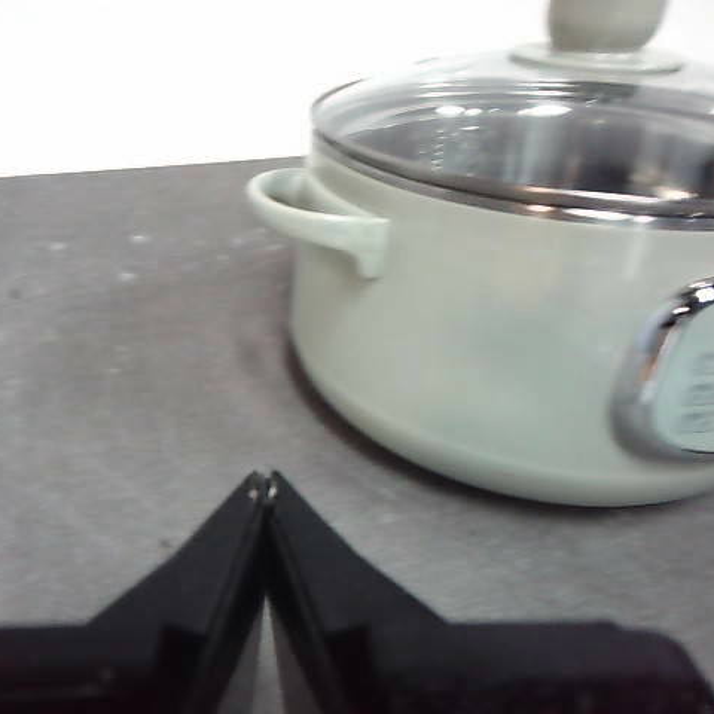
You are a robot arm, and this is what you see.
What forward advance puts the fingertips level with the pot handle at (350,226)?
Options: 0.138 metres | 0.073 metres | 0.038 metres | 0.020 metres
0.138 metres
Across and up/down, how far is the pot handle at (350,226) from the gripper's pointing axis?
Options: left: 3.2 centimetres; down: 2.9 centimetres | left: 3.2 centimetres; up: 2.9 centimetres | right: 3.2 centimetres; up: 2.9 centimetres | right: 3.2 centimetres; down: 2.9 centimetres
right: 3.2 centimetres; up: 2.9 centimetres
